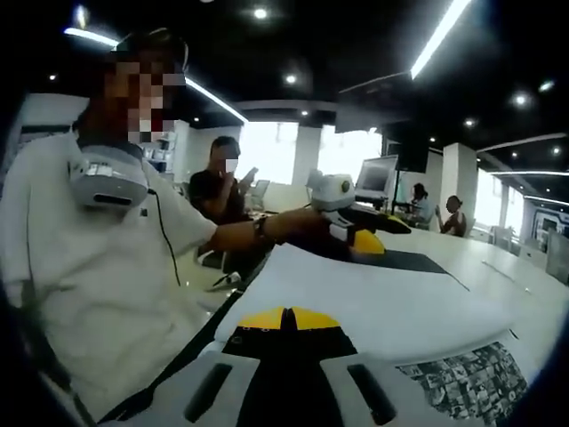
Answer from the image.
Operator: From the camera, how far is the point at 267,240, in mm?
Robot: 430 millimeters
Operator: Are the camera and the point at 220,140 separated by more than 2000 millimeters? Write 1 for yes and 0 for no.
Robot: 0
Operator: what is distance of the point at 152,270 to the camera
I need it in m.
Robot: 0.297 meters
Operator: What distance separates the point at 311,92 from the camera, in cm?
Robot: 305.6 centimeters
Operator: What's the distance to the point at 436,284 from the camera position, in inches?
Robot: 7.9 inches
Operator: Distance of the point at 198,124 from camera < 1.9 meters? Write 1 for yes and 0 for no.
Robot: 0
